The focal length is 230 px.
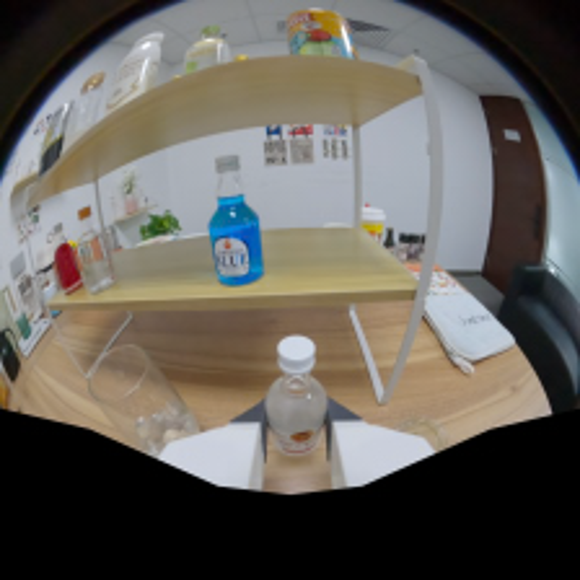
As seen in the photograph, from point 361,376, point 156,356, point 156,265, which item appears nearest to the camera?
point 156,265

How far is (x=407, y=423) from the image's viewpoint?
0.561 ft

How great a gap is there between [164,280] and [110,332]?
34.1 cm

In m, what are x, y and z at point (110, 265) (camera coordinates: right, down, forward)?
(-0.202, -0.030, 0.192)

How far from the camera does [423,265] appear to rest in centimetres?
14.2

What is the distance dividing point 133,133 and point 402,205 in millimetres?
2146

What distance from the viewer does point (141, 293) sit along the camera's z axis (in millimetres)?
173

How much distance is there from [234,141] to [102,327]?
179.7 cm

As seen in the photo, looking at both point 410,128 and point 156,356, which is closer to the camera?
point 156,356

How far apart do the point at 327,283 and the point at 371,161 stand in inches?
77.04

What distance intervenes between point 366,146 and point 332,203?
0.620 meters

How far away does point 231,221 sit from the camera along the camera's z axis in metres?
0.150

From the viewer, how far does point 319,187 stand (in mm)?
1762

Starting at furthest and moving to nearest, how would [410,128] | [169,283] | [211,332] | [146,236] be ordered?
1. [410,128]
2. [146,236]
3. [211,332]
4. [169,283]

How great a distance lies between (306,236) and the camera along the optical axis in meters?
0.287

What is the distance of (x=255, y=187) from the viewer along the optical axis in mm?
1767

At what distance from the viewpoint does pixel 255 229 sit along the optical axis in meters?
0.160

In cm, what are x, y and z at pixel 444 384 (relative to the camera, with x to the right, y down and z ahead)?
(21.1, 12.8, 23.7)

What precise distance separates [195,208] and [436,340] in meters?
2.067

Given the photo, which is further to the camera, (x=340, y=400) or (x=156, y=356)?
(x=156, y=356)

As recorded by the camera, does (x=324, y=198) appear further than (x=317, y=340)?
Yes

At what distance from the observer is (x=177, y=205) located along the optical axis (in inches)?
71.88

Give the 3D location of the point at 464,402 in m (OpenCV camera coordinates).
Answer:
(0.231, 0.147, 0.200)
